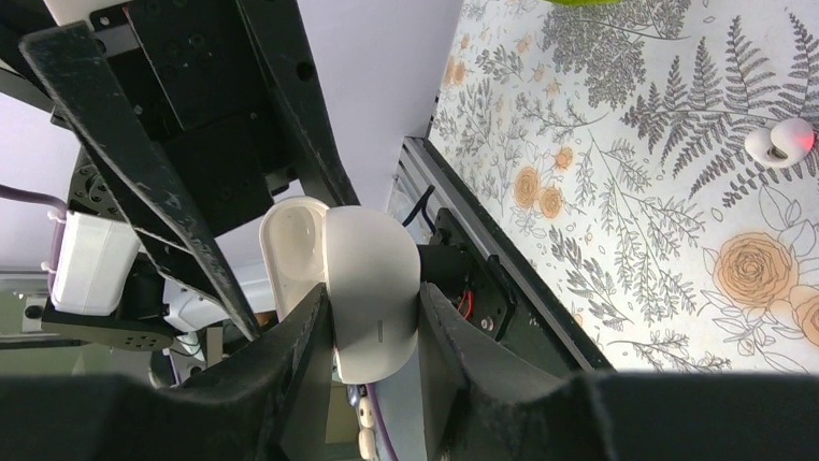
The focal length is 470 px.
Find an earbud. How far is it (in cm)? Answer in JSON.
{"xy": [777, 147], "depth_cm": 23.3}
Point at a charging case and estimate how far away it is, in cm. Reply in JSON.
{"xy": [344, 247], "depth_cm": 12.1}
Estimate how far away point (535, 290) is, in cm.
42.4
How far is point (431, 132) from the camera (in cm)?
67.4
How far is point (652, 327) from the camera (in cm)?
30.1
